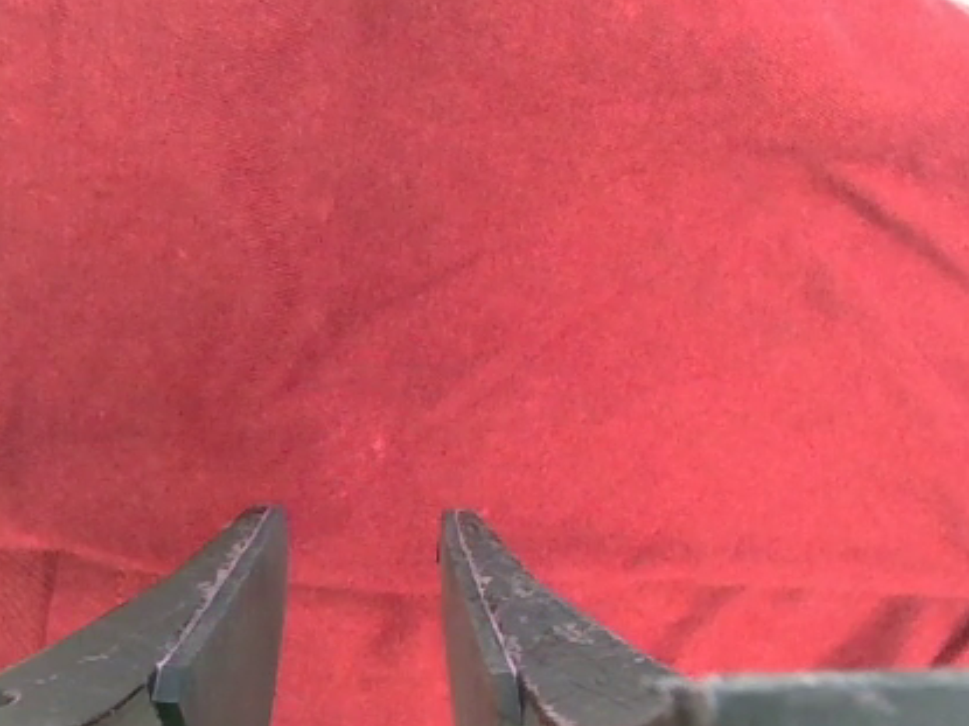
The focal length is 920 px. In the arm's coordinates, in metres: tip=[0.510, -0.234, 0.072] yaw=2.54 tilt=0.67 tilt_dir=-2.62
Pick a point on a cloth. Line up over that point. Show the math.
Cloth: at (372, 190)
Going straight down, the gripper lands at: (305, 452)
Gap right in the image ≈ 0.015 m
Gap up in the image ≈ 0.051 m
Image right, in the arm's axes = (cos(yaw), sin(yaw)) = (cos(2.54), sin(2.54)) = (-0.824, 0.566)
Image up, in the arm's axes = (-sin(yaw), cos(yaw)) = (-0.566, -0.824)
Move = gap right × image right + gap up × image up = 0.015 × (-0.824, 0.566) + 0.051 × (-0.566, -0.824) = (-0.041, -0.034) m
New position = tip + move = (0.510, -0.234) + (-0.041, -0.034) = (0.469, -0.268) m
Length of the move = √((-0.041)² + (-0.034)²) = 0.053 m
Lined up before moving (within 0.02 m)? 0.053 ≥ 0.02, so no
